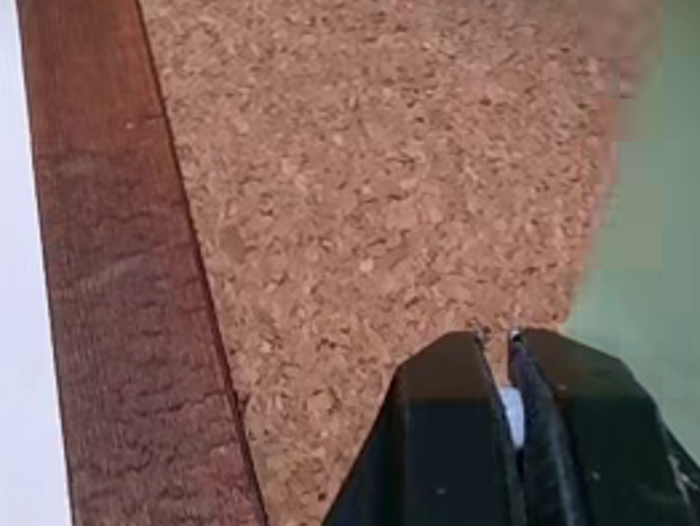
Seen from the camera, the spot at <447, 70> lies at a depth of 14.8 cm.
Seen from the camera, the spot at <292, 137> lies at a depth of 14.0 cm.
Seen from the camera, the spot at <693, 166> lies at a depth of 12.5 cm.
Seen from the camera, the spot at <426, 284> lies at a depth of 12.1 cm.
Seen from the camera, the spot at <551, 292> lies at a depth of 11.8 cm.
